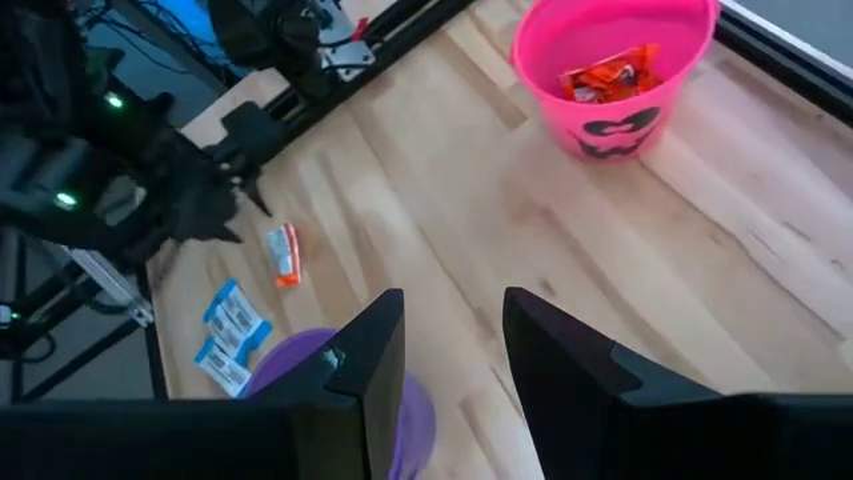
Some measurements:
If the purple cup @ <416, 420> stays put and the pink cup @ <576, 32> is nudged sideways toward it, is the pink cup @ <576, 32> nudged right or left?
left
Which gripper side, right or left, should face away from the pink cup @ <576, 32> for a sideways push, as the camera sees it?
left
